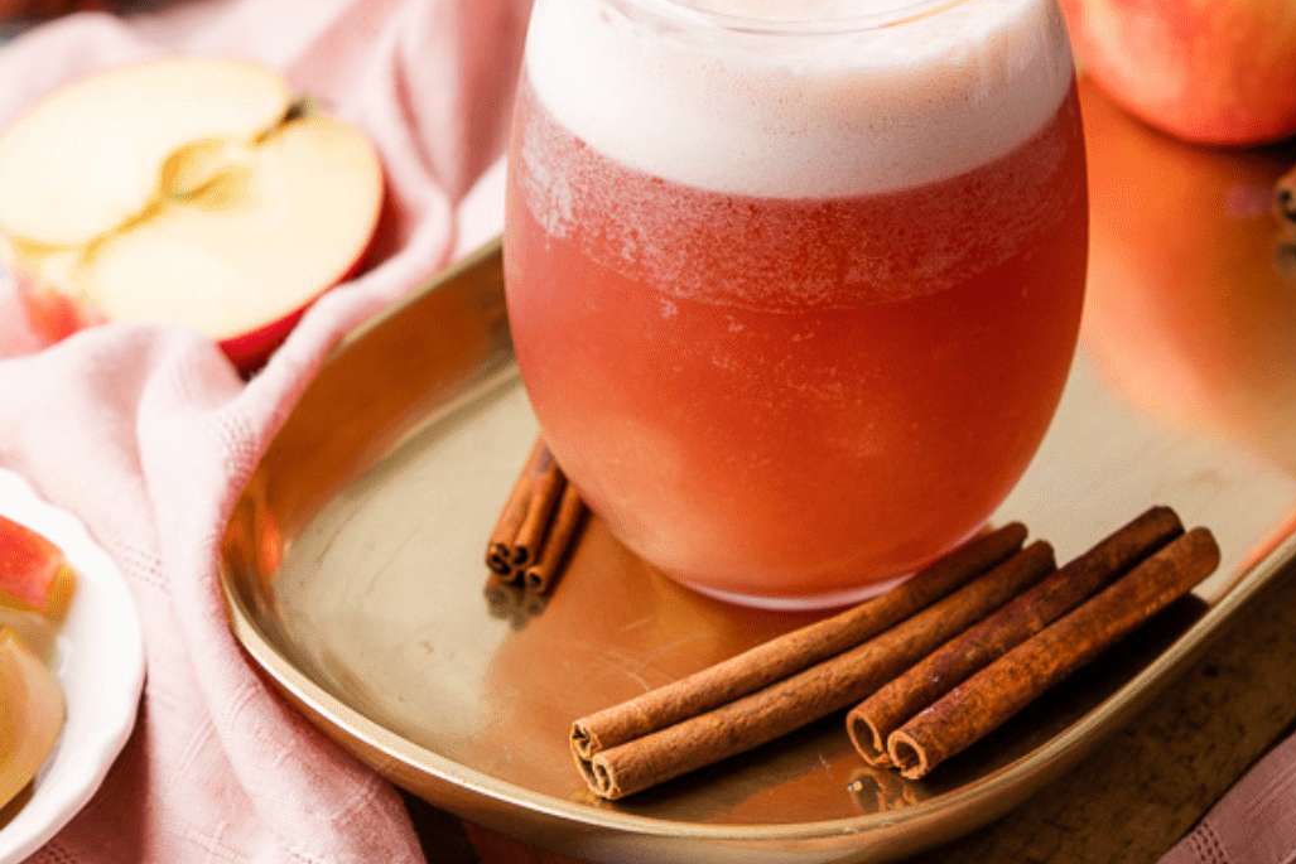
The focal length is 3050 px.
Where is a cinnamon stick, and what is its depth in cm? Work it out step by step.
Pixel: (808, 689)
Endpoints: (593, 788), (1048, 566)
Apparent size = √((1048 - 593)² + (788 - 566)²) = 506 px
Real size ≈ 7.8 cm
Distance = focal length × real size / apparent size = 3050 × 7.8 / 506 = 47.0 cm
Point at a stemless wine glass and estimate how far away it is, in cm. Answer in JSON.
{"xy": [789, 204], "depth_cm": 44.0}
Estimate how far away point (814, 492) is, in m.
0.461
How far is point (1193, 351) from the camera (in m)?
0.563
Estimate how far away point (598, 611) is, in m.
0.498
